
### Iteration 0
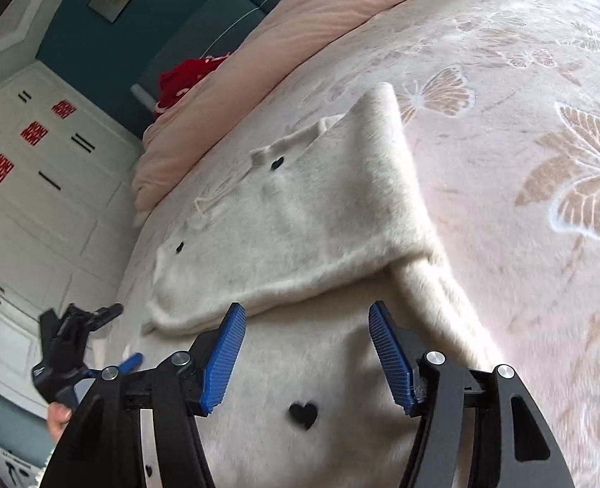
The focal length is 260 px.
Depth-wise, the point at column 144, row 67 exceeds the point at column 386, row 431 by 43 inches.
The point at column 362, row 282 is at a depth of 5 inches.
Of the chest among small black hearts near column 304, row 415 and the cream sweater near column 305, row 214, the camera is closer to the chest among small black hearts.

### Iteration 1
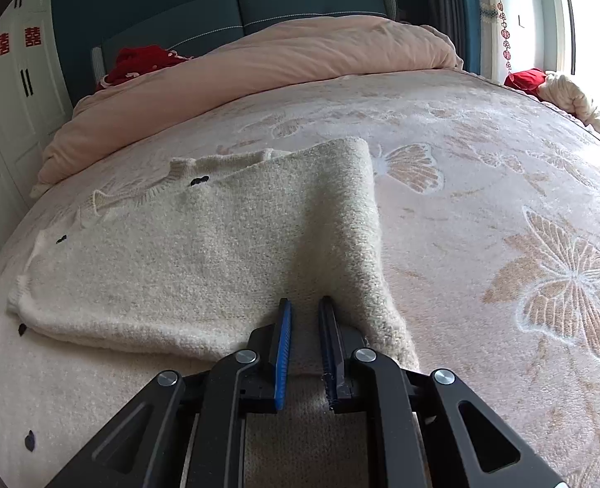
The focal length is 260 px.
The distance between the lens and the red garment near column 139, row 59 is 28 inches.
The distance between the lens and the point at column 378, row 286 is 4 inches.
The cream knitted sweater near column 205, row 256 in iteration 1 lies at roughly 6 inches from the camera.
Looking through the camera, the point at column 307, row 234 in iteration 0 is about 7 inches away.
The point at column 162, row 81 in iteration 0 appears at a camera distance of 36 inches.
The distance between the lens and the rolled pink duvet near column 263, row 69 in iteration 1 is 23 inches.
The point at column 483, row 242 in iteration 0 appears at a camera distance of 4 inches.
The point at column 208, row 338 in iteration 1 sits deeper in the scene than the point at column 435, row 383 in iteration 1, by 2 inches.
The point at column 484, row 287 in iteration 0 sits 4 inches from the camera.
